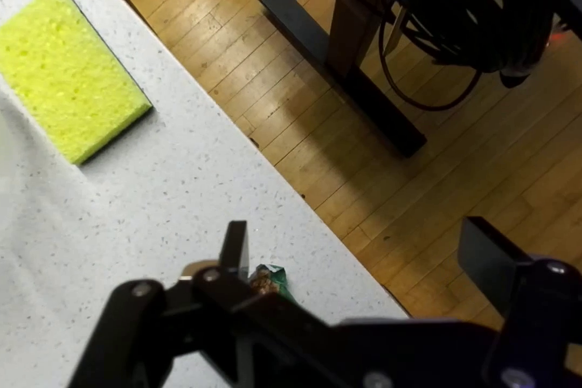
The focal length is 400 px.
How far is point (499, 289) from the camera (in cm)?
13.2
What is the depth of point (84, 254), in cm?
29.9
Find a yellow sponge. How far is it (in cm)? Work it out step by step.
Location: (83, 98)
Edge pixels: (25, 105), (105, 44)
Span in pixels = √((105 − 25)² + (105 − 44)²) = 101 px
Physical span ≈ 7.4 cm
Depth = focal length × physical span ÷ span in pixels = 400 × 7.4 ÷ 101 = 29.3 cm
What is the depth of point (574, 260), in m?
1.091
